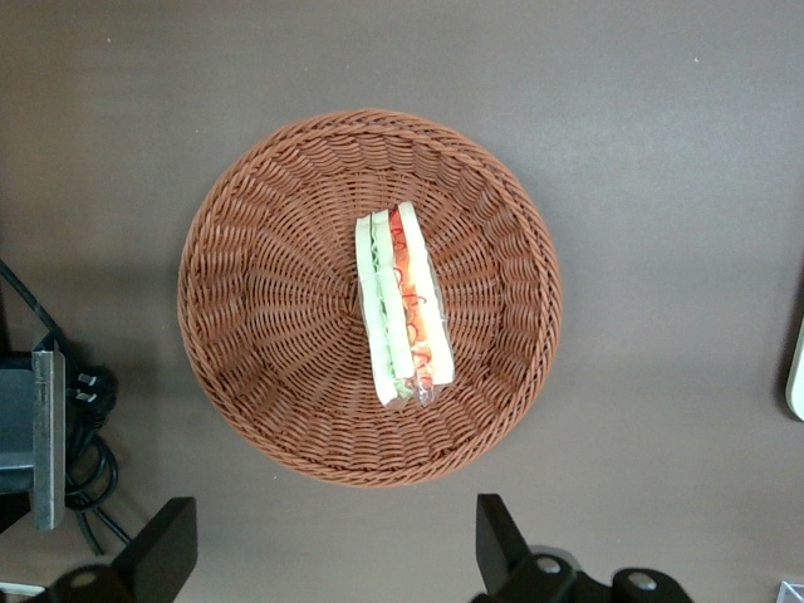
The basket has a width of 29.0 centimeters.
From the sandwich seen at [400, 308] to the basket seen at [251, 314] it is 16.4 centimeters.
Between the sandwich and the basket, the nearer to the camera turns out to be the sandwich.
